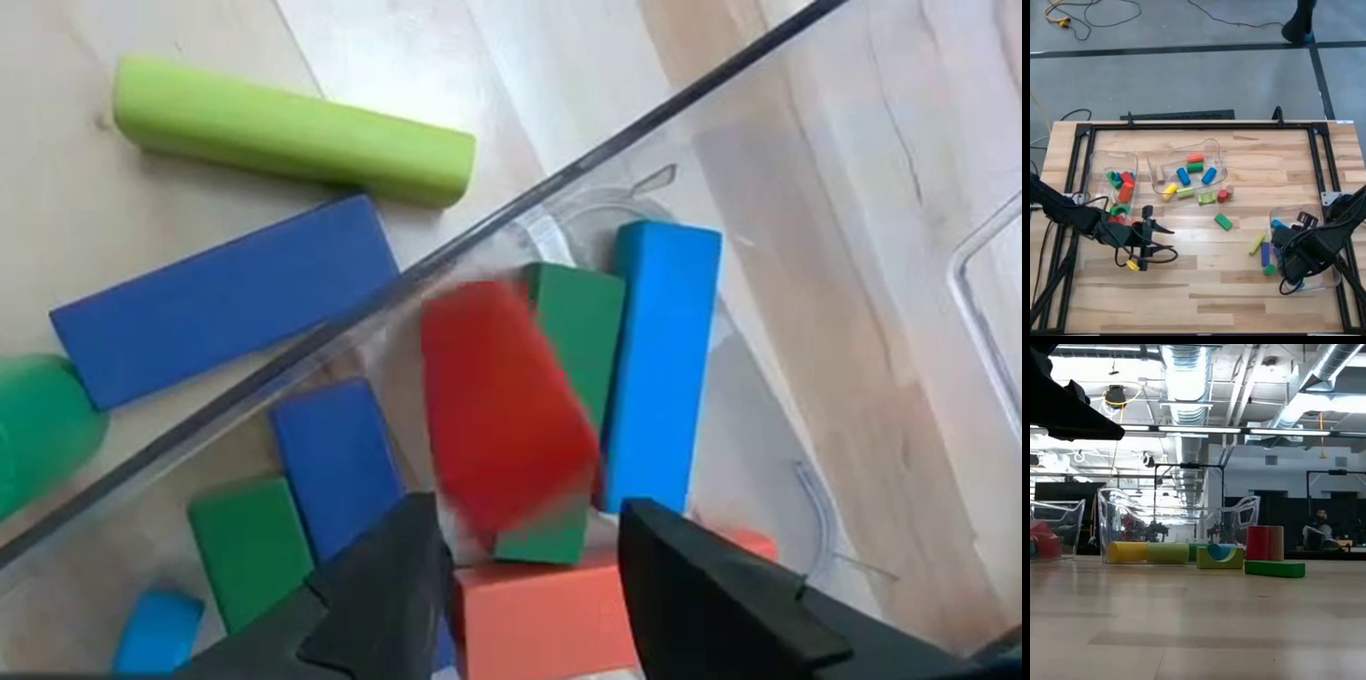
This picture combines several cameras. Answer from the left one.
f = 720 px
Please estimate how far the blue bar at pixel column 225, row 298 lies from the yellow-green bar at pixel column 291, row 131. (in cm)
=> 3.9 cm
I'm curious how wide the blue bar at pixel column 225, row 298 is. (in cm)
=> 2.4 cm
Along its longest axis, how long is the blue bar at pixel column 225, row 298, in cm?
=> 7.4 cm
